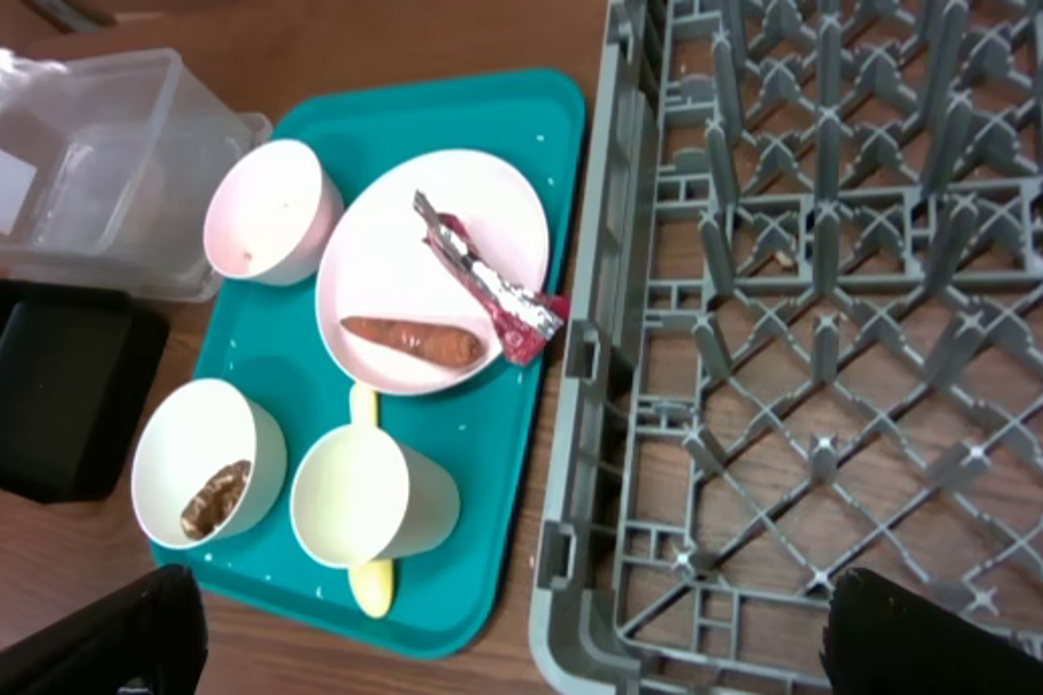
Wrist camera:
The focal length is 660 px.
[request] If someone blew on the bowl at x=211, y=431 from the side facing the middle of the photo, which way would it drift in the image, left or right? Return JSON.
[reply] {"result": "left"}
[request] Suppose you stand behind the camera facing the same way. Which shoulder, right or left, is the bowl at x=211, y=431 closer to? Return JSON.
[reply] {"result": "left"}
